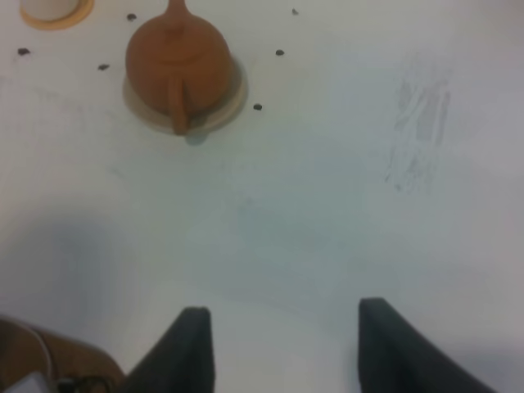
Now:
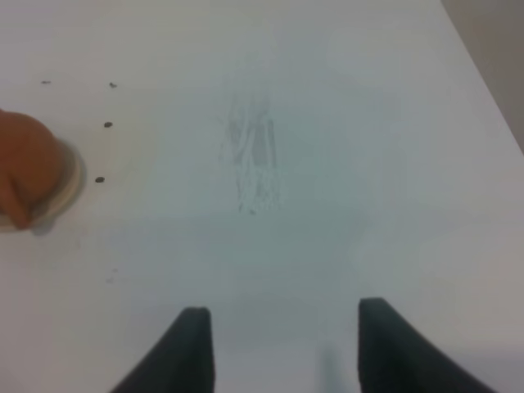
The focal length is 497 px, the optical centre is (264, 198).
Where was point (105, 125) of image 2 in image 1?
[277, 53]
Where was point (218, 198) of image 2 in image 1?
[367, 160]
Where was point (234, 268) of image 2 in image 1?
[363, 237]
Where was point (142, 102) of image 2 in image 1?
[319, 38]
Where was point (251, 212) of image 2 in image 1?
[398, 186]
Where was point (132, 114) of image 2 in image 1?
[306, 48]
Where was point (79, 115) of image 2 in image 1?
[255, 36]
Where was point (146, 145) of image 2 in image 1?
[311, 84]
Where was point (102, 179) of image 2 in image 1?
[260, 107]
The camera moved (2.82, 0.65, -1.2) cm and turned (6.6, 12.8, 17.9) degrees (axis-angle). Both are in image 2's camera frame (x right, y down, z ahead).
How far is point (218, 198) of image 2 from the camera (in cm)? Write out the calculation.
In image 1: (367, 160)
Lens distortion: small
Corrected for the turn = (367, 160) rotated by (-6.6, -12.8, -17.9) degrees = (249, 205)
Disparity in x = 249 − 218 = 31 px
Pixels from centre = 249 − 264 = -15 px
Depth = (focal length × move right − pixels from centre × move ahead) / disparity = (497 × 2.82 − (-15) × (-1.2)) / 31 = (1401.54 − 18) / 31 = 1383.54 / 31 = 44.6 cm
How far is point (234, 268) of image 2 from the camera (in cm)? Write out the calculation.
In image 1: (363, 237)
Lens distortion: small
Corrected for the turn = (363, 237) rotated by (-6.6, -12.8, -17.9) degrees = (269, 278)
Disparity in x = 269 − 234 = 35 px
Pixels from centre = 269 − 264 = 5 px
Depth = (focal length × move right − pixels from centre × move ahead) / disparity = (497 × 2.82 − 5 × (-1.2)) / 35 = (1401.54 − (-6)) / 35 = 1407.54 / 35 = 40.2 cm
